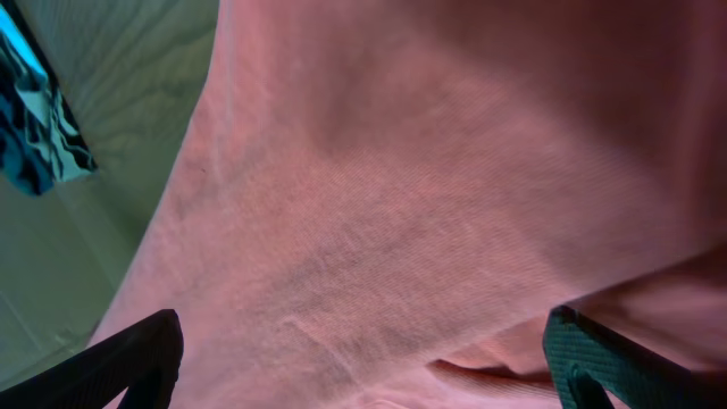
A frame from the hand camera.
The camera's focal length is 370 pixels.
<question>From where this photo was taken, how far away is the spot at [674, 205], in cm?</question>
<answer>Approximately 7.4 cm.</answer>
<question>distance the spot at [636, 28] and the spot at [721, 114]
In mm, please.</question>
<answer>About 21 mm.</answer>
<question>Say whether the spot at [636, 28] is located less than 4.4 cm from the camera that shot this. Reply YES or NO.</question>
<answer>NO</answer>
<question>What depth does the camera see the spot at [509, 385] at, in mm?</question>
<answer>It's roughly 129 mm from the lens.</answer>
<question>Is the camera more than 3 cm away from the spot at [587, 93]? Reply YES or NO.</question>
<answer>YES</answer>
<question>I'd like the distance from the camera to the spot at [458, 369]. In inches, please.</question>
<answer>It's 5.9 in away.</answer>
